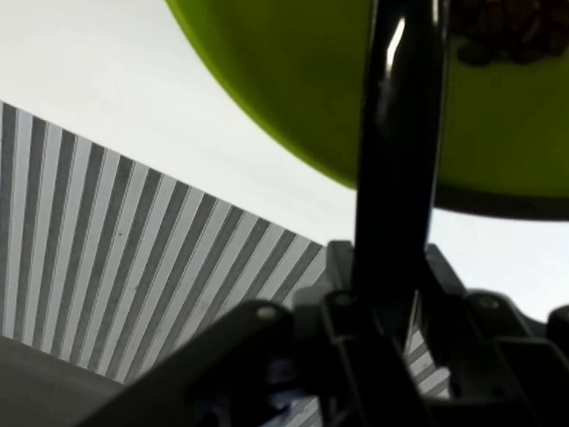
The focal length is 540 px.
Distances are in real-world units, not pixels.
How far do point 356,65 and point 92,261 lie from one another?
62.01 inches

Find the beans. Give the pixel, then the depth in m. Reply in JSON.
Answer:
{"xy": [543, 9], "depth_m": 0.188}

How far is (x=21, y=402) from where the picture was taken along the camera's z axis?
2452 millimetres

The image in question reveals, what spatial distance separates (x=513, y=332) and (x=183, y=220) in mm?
1355

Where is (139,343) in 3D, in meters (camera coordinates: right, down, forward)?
(-0.515, 0.459, 1.914)

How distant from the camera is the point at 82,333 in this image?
1.944m

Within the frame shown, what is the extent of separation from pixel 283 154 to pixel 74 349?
2.001 meters

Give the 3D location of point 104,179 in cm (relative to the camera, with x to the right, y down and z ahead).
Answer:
(-45.5, -8.6, 137.5)

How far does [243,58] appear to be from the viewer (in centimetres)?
16.2

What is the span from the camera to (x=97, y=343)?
196.7cm

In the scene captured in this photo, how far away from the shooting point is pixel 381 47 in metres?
0.129

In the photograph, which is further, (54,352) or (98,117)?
(54,352)

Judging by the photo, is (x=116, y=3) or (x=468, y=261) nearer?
(x=116, y=3)

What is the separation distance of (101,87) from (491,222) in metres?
0.208

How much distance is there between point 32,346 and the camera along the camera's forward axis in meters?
2.069

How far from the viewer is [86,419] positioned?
0.088 meters

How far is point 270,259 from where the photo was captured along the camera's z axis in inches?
58.60

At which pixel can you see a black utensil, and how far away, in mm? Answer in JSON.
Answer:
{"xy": [404, 106], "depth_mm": 131}
